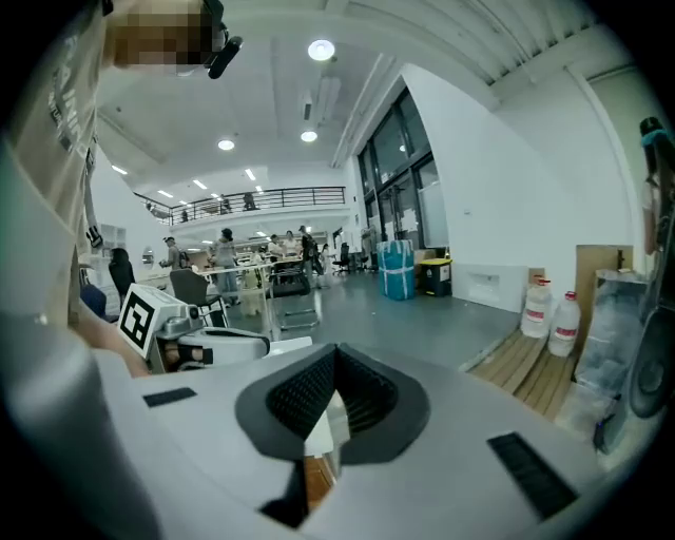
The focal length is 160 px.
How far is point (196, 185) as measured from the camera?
5.614m

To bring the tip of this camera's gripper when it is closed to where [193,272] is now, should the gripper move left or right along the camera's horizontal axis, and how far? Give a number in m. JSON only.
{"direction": "left", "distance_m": 1.441}

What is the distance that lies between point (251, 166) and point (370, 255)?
20.930ft

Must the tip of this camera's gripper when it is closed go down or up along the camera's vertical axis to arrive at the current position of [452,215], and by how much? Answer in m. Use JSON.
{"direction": "up", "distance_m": 0.829}

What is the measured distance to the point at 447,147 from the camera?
5.964ft

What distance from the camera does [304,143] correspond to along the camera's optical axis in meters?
5.377

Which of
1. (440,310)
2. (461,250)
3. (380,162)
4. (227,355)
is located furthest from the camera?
(380,162)

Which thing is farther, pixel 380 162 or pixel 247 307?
pixel 380 162

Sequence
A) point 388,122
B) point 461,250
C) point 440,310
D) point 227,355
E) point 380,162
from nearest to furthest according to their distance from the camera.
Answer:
point 227,355 < point 440,310 < point 461,250 < point 388,122 < point 380,162

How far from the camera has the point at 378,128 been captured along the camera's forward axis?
393.6 cm

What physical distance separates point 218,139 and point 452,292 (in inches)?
316.22

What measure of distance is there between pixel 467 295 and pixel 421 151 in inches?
115.32

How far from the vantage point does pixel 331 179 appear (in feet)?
21.478

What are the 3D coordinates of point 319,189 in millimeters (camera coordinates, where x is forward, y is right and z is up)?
(6394, -762, 3278)

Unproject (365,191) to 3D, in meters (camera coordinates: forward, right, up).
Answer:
(5.623, 1.080, 2.809)

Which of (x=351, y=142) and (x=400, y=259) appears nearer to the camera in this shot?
(x=400, y=259)

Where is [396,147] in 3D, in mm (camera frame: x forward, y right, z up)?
(3534, 1588, 3186)

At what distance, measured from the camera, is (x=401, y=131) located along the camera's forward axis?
3046mm

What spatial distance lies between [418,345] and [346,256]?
16.480 feet

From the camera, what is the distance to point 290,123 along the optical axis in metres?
4.380

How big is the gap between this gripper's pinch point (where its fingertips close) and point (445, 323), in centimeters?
185.1

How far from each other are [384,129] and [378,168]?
1.232 m

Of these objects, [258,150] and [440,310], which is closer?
[440,310]

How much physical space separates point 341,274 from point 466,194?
446.1 cm

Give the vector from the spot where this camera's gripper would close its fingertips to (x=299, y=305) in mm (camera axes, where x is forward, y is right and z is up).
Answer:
(2542, -644, -630)

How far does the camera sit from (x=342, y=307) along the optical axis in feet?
7.749

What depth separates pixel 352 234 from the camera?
656.6 cm
